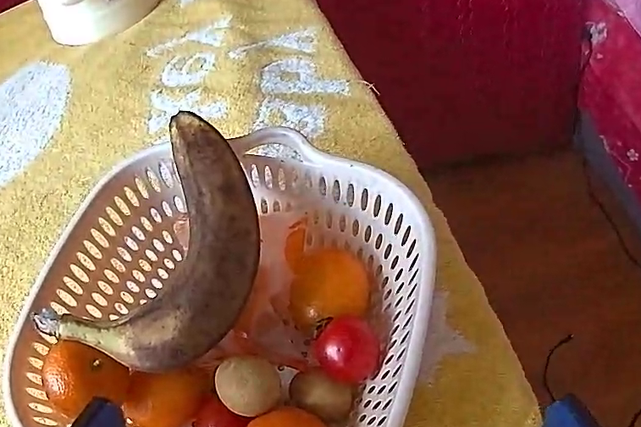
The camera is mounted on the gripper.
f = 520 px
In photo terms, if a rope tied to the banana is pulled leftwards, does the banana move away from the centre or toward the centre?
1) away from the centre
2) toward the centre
1) away from the centre

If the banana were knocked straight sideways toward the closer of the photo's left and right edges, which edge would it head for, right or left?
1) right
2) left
2) left

